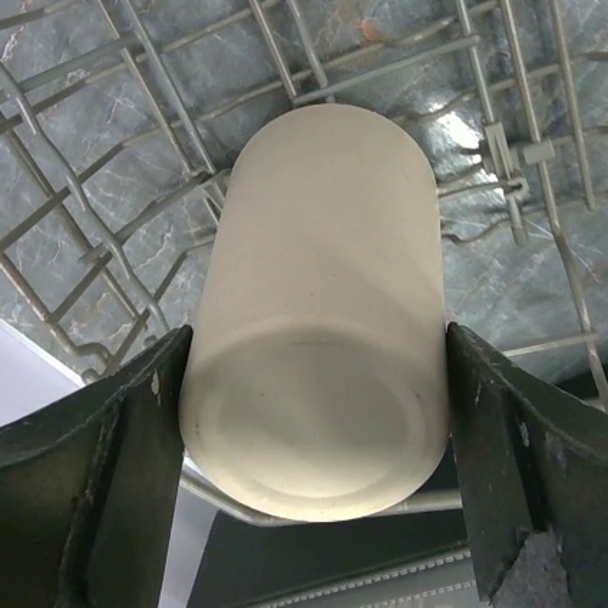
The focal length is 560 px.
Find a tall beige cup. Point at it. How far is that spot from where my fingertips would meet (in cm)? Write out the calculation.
Where the fingertips would meet: at (321, 336), depth: about 14.9 cm
Tall beige cup: at (320, 293), depth: about 12.4 cm
Ahead = object depth - fingertip depth = 12.4 - 14.9 = -2.5 cm
Right of the fingertips: about 0.0 cm
Down from the fingertips: about -1.3 cm
Straight-line distance = sqrt(ahead^2 + right^2 + down^2) = sqrt((-2.5)^2 + 0.0^2 + (-1.3)^2) = 2.8 cm
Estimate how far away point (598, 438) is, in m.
0.074
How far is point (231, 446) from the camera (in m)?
0.130
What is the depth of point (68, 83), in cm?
24.0
